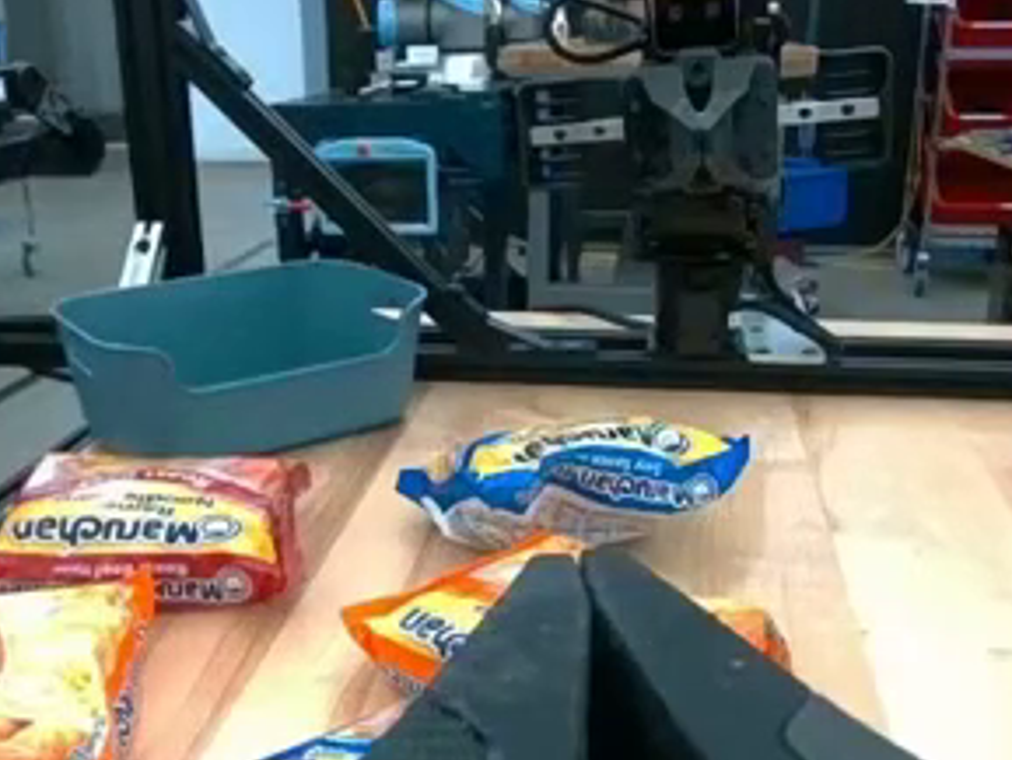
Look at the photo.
If the blue-and-yellow packet at (583,481) and the orange-red packet at (187,520) traded places, would the blue-and-yellow packet at (583,481) then be on the right or left of the orange-red packet at (187,520) in the photo? Return JSON.
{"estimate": "left"}

To decrease the gap between the orange-red packet at (187,520) and the blue-and-yellow packet at (583,481) by moving only the orange-red packet at (187,520), do I sweep it right or left in the image? Return JSON.
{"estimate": "right"}

